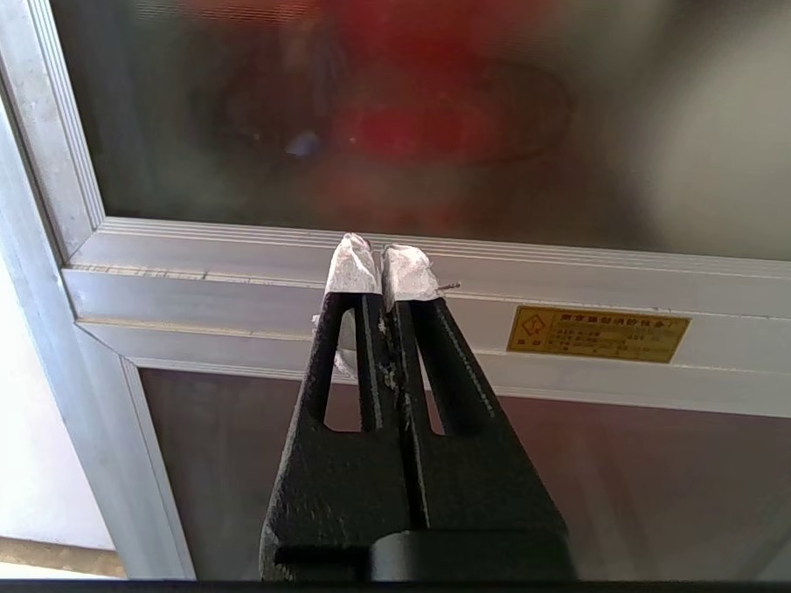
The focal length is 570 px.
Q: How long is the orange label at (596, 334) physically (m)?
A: 0.097m.
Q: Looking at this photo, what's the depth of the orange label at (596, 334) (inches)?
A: 12.6in.
